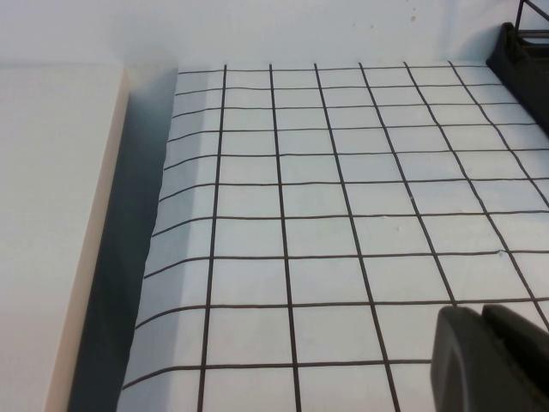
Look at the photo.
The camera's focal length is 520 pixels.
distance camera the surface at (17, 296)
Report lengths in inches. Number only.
13.2
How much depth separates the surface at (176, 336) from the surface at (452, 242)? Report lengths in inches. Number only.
2.9
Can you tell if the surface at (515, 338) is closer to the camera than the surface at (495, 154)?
yes
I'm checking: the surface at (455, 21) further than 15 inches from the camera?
yes
